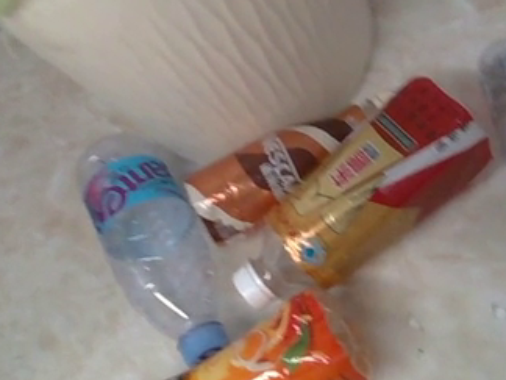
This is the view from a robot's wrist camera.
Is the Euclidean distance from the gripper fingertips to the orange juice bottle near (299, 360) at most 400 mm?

Yes.

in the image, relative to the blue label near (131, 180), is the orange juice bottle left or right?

Right.

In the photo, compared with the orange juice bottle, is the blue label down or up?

Up.

